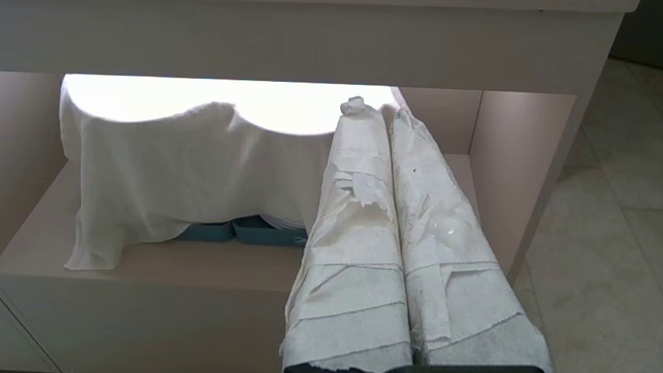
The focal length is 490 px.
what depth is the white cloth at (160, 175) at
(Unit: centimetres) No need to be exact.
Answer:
75
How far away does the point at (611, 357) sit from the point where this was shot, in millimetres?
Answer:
1108
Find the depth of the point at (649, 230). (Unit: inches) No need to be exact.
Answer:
53
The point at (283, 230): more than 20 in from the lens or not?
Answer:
yep
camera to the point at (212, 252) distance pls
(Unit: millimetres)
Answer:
836
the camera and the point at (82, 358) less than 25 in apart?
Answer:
nope
